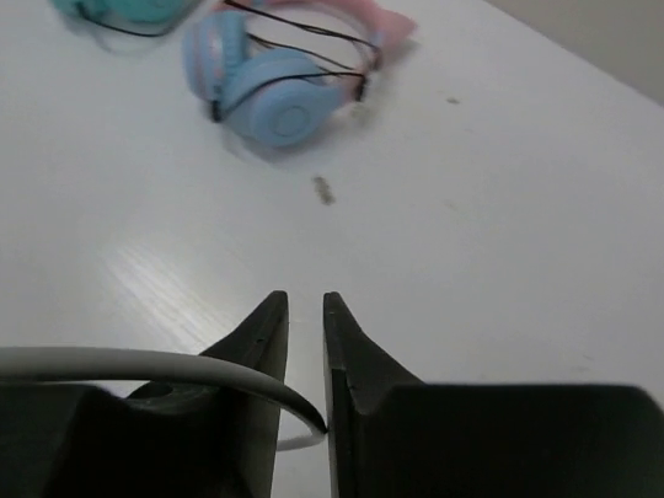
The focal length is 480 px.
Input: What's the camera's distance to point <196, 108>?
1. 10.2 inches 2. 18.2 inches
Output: 2
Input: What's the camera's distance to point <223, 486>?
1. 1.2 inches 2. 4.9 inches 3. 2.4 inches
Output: 3
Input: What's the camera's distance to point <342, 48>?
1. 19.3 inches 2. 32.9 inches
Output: 1
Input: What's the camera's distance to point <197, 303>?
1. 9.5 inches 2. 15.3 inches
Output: 2
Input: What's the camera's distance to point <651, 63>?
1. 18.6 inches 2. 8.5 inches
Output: 1
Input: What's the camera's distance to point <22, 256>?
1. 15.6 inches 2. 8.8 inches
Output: 1
